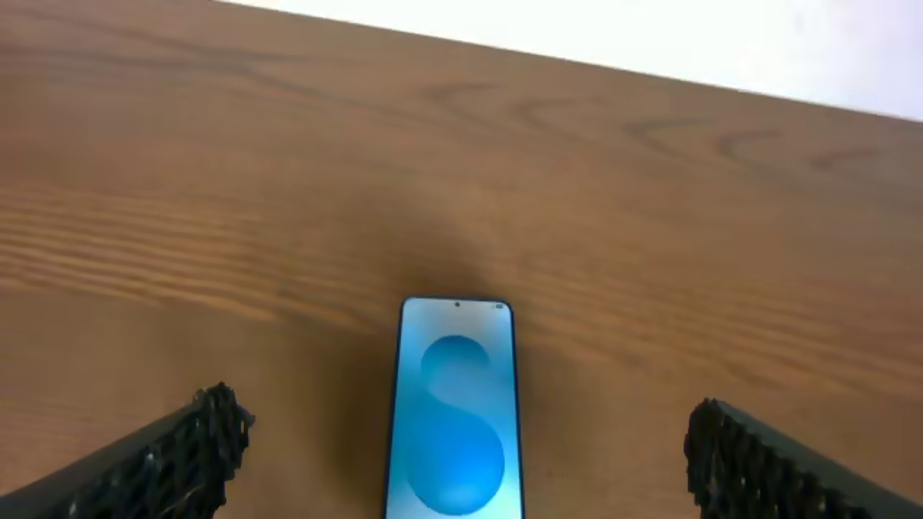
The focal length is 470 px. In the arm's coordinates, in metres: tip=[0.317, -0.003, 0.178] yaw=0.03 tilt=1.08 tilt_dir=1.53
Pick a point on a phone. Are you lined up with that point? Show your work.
Phone: at (455, 362)
Where the gripper would land if lowered vertically: below the picture
Error right in the picture: about 0.020 m
Error up in the picture: about 0.090 m
Picture right, in the arm's axes = (cos(yaw), sin(yaw)) = (cos(0.03), sin(0.03)) = (1.000, 0.030)
Picture up, in the arm's axes = (-sin(yaw), cos(yaw)) = (-0.030, 1.000)
Move = error right * picture right + error up * picture up = 0.020 * (1.000, 0.030) + 0.090 * (-0.030, 1.000) = (0.017, 0.091) m
Goal = tip + move = (0.317, -0.003) + (0.017, 0.091) = (0.334, 0.088) m
Distance to move = sqrt(0.017^2 + 0.091^2) = 0.093 m
Lined up (within 0.02 m)? 0.093 >= 0.02, so no
